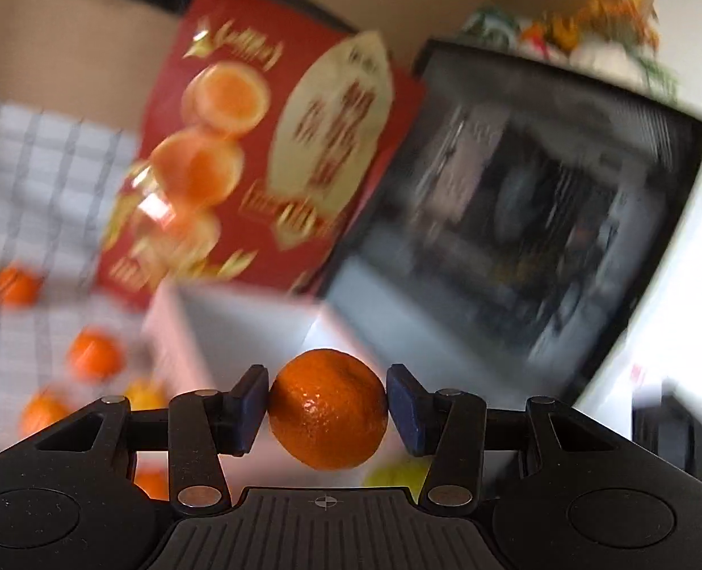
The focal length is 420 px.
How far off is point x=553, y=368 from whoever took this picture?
36.2 centimeters
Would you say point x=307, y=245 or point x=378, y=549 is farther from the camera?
Point x=307, y=245
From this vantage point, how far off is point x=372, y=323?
49.0 centimeters
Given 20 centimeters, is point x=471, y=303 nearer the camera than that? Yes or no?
No
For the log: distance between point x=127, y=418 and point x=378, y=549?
6.4 centimeters
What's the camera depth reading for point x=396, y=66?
43.0 centimeters
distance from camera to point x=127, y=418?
8.4 centimeters
